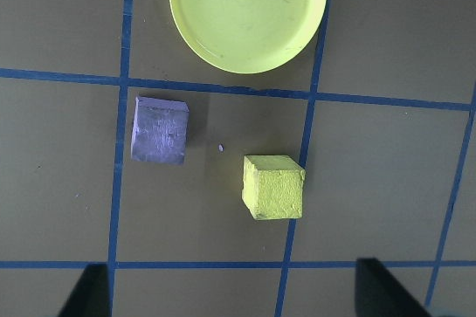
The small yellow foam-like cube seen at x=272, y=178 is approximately 7.3 cm in width.
